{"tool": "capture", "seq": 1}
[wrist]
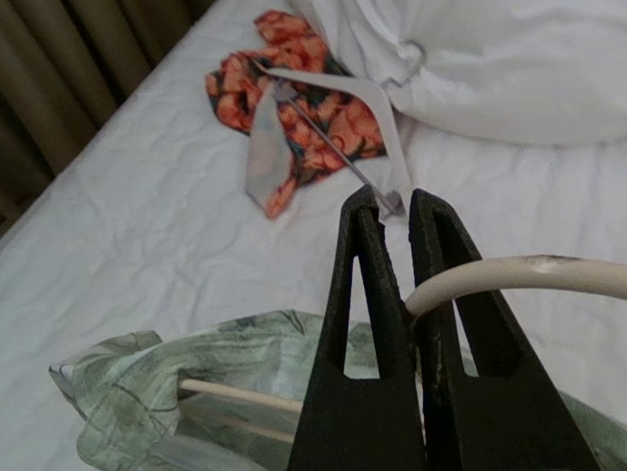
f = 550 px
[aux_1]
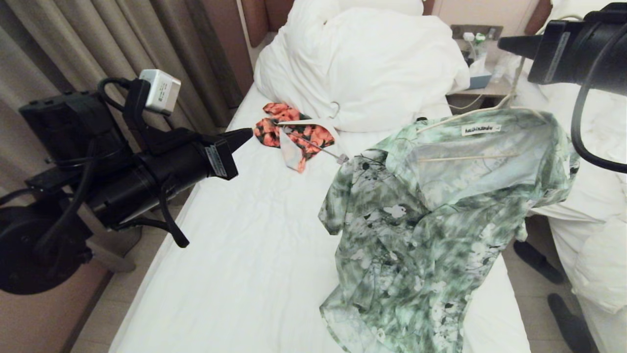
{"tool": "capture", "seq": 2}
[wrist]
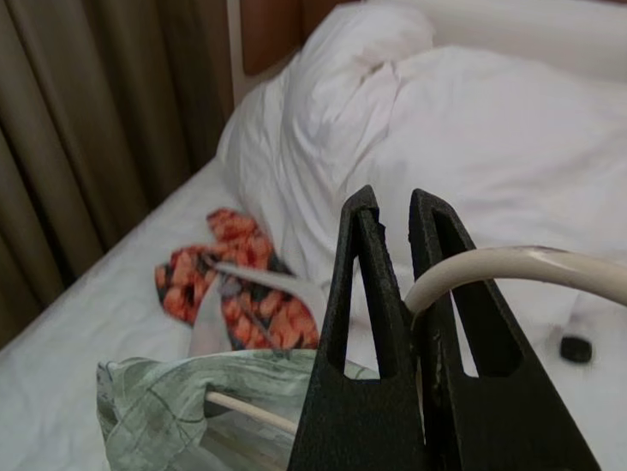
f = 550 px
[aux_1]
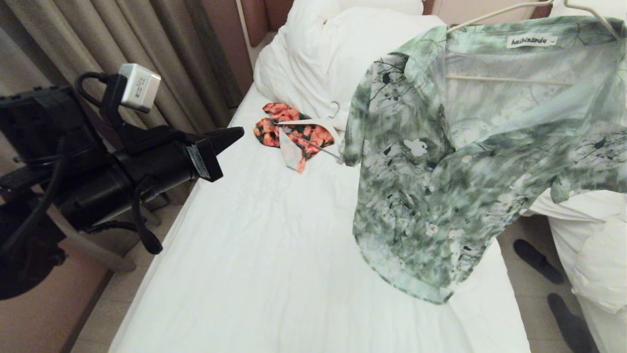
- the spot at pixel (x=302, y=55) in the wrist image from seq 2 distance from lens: 1223 mm
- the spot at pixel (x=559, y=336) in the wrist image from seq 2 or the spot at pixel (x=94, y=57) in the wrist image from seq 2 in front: the spot at pixel (x=559, y=336) in the wrist image from seq 2
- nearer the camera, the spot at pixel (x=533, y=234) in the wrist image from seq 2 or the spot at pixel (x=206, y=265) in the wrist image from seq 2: the spot at pixel (x=533, y=234) in the wrist image from seq 2
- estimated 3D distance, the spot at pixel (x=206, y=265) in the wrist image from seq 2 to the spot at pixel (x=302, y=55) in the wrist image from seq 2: 504 mm
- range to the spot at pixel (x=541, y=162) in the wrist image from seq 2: 915 mm
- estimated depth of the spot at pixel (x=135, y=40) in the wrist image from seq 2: 1902 mm
